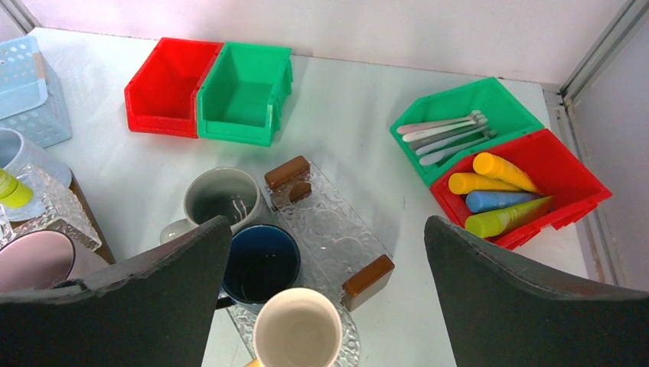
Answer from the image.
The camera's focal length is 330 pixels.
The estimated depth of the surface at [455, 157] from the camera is 439 millimetres.
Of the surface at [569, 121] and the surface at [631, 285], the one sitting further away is the surface at [569, 121].
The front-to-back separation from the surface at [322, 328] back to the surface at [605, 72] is 261 millimetres.
